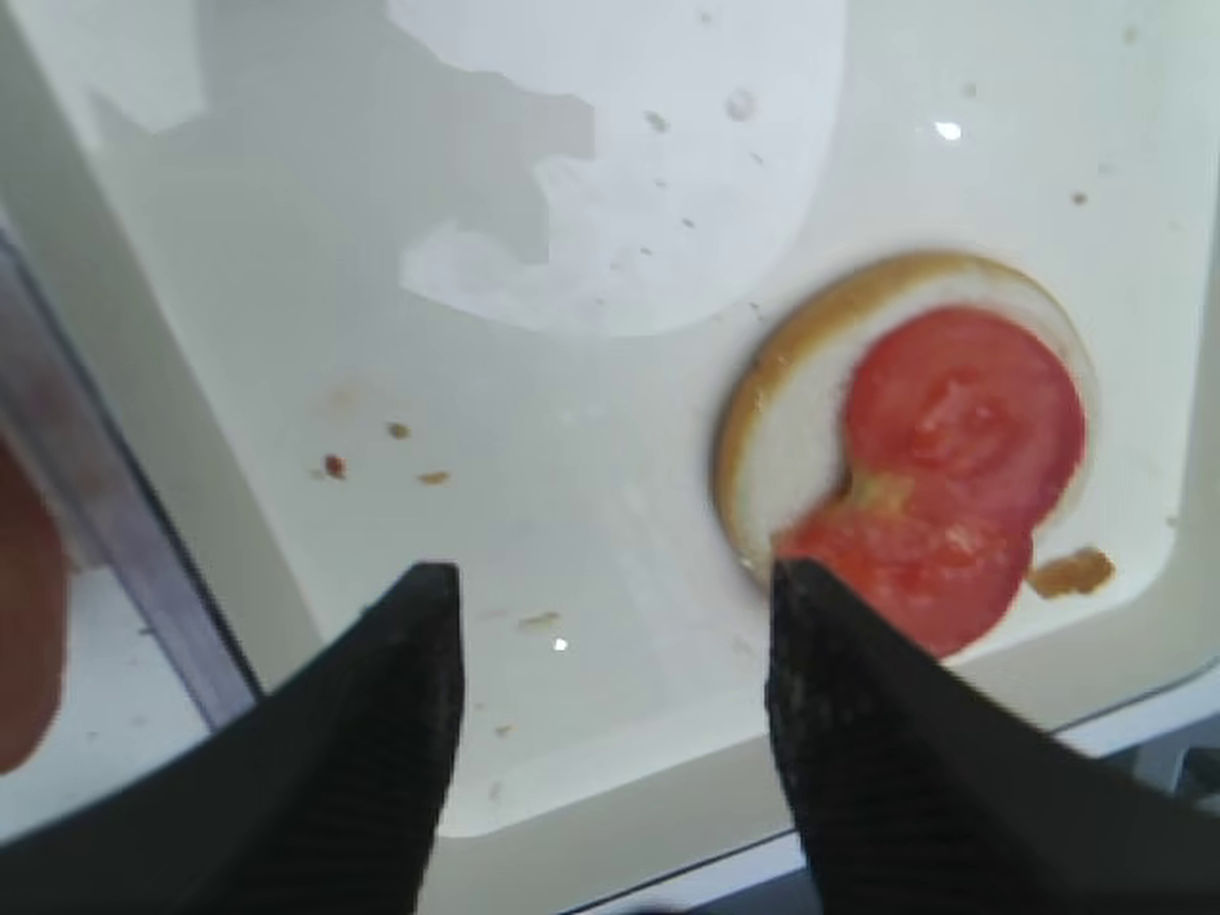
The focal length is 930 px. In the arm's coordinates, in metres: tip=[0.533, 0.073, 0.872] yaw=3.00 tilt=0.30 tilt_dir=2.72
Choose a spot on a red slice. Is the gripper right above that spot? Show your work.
Red slice: at (963, 408)
Where the gripper would land: (496, 373)
Error right in the image ~ 0.096 m
Error up in the image ~ -0.010 m
Image right, in the arm's axes = (cos(yaw), sin(yaw)) = (cos(3.00), sin(3.00)) = (-0.990, 0.141)
Image up, in the arm's axes = (-sin(yaw), cos(yaw)) = (-0.141, -0.990)
Move = error right * image right + error up * image up = 0.096 * (-0.990, 0.141) + (-0.010) * (-0.141, -0.990) = (-0.094, 0.023) m
Goal = tip + move = (0.533, 0.073) + (-0.094, 0.023) = (0.439, 0.096) m
Length of the move = sqrt((-0.094)**2 + 0.023**2) = 0.097 m
Lined up (within 0.02 m)? 0.097 >= 0.02, so no
